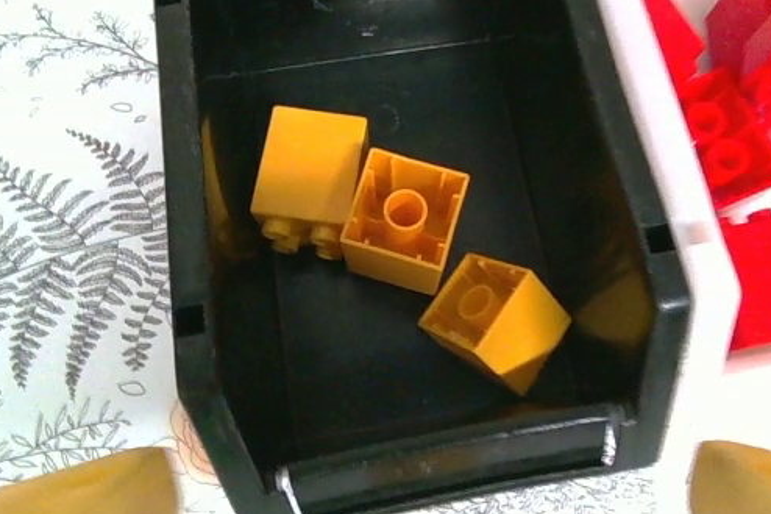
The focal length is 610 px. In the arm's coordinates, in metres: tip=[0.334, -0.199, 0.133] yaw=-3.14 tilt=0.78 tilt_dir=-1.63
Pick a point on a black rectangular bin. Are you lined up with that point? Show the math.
Black rectangular bin: at (197, 186)
Going straight down, the gripper lands at: (416, 464)
Gap right in the picture ≈ -0.054 m
Gap up in the picture ≈ 0.065 m
Picture right, in the arm's axes = (cos(yaw), sin(yaw)) = (cos(-3.14), sin(-3.14)) = (-1.000, -0.002)
Picture up, in the arm's axes = (-sin(yaw), cos(yaw)) = (0.002, -1.000)
Move = gap right · picture right + gap up · picture up = -0.054 · (-1.000, -0.002) + 0.065 · (0.002, -1.000) = (0.054, -0.065) m
Goal = tip + move = (0.334, -0.199) + (0.054, -0.065) = (0.388, -0.264) m
Length of the move = √(0.054² + (-0.065)²) = 0.085 m
Lined up (within 0.02 m)? 0.085 ≥ 0.02, so no
